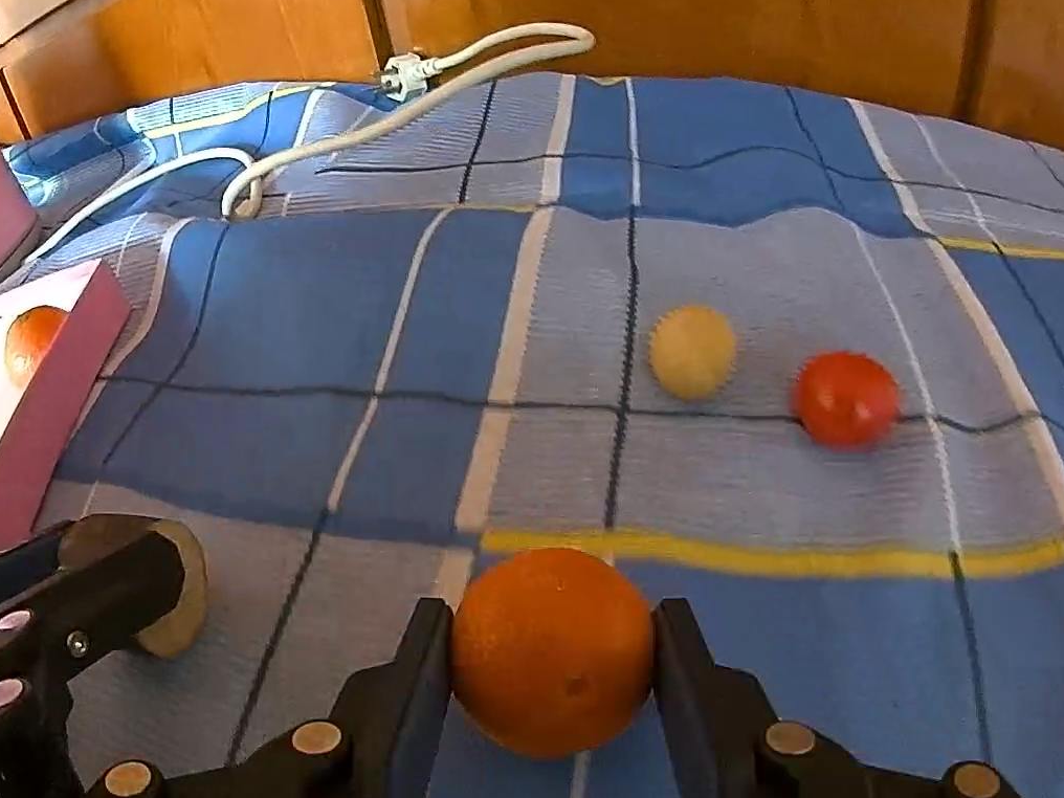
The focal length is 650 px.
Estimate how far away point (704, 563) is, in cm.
15.1
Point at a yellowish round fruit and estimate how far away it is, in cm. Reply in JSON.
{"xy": [693, 352], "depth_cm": 17.8}
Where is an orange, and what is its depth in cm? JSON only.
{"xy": [552, 652], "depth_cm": 10.1}
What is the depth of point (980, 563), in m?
0.138
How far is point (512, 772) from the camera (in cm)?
12.1
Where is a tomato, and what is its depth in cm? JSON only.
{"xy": [845, 399], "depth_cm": 16.0}
